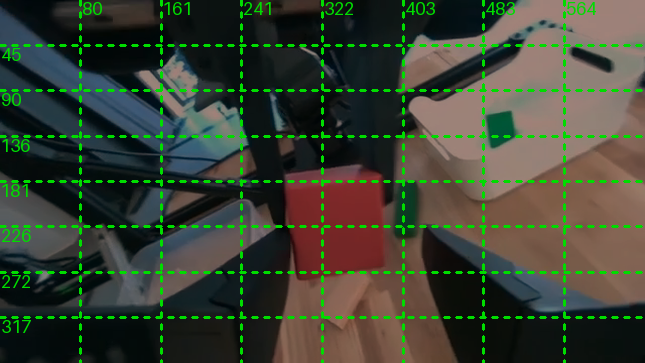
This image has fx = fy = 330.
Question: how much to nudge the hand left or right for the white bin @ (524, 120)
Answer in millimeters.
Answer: Maybe 240 millimetres right.

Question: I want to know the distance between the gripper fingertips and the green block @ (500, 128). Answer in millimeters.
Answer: Roughly 359 millimetres.

